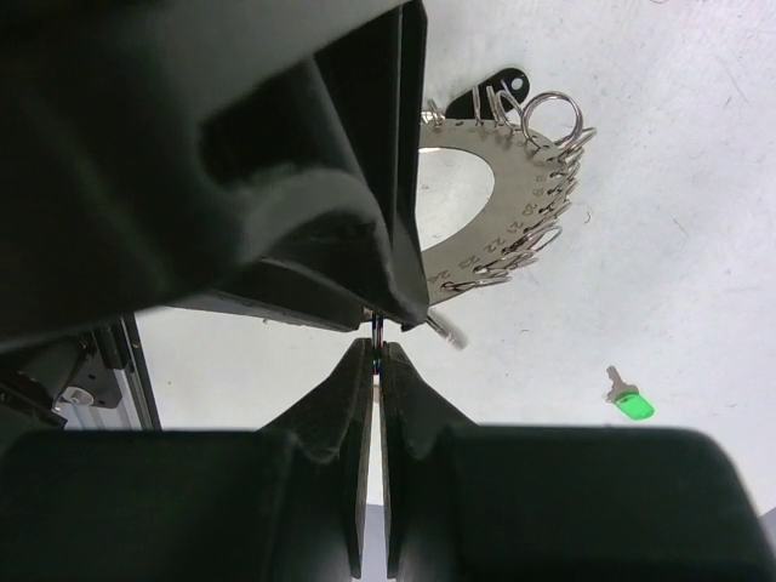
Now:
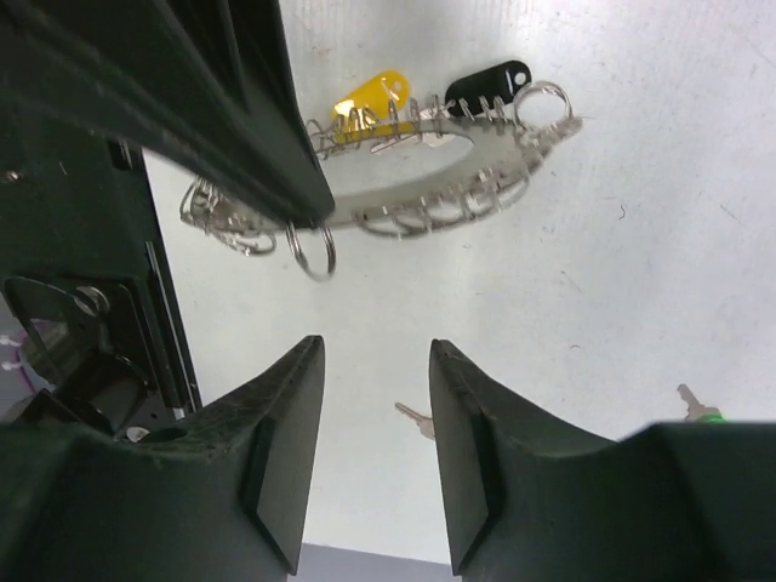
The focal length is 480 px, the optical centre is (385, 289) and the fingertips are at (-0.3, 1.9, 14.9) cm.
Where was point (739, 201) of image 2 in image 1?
[690, 217]
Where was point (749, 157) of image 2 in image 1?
[708, 179]
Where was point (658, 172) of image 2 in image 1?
[626, 185]
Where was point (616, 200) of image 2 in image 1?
[584, 206]
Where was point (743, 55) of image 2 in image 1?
[723, 86]
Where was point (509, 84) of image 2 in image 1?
[506, 89]
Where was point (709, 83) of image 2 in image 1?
[688, 108]
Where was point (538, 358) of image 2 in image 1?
[490, 339]
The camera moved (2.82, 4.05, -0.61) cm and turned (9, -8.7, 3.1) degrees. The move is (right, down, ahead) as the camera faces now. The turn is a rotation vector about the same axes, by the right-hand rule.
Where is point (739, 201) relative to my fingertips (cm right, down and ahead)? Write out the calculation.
In image 1: (690, 217)
Lens distortion: small
Without the rotation = (690, 217) rotated by (-9, 8.7, -3.1) degrees = (795, 269)
Disparity in y = 269 - 201 = 68 px
Pixels from centre = 269 - 289 = -20 px
Depth = (focal length * move down - pixels from centre * move ahead) / disparity = (480 * 4.05 - (-20) * (-0.61)) / 68 = (1944 - 12.2) / 68 = 1931.8 / 68 = 28.4 cm
Right of the camera ~ 21.3 cm
Down from the camera ~ -5.3 cm
From the fingertips = (right, down, depth) - fingertips = (21.3, -5.3, 28.4) - (-0.3, 1.9, 14.9) = (21.6, -7.2, 13.5) cm
Is that point where the fingertips would close? no
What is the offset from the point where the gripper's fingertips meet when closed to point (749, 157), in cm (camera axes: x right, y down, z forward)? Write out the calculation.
In image 1: (708, 179)
Lens distortion: small
Without the rotation = (708, 179) rotated by (-9, 8.7, -3.1) degrees = (810, 227)
Disparity in y = 227 - 157 = 70 px
Pixels from centre = 227 - 289 = -62 px
Depth = (focal length * move down - pixels from centre * move ahead) / disparity = (480 * 4.05 - (-62) * (-0.61)) / 70 = (1944 - 37.82) / 70 = 1906.18 / 70 = 27.2 cm
Right of the camera ~ 21.0 cm
Down from the camera ~ -7.6 cm
From the fingertips = (right, down, depth) - fingertips = (21.0, -7.6, 27.2) - (-0.3, 1.9, 14.9) = (21.3, -9.5, 12.3) cm
Is that point where the fingertips would close? no
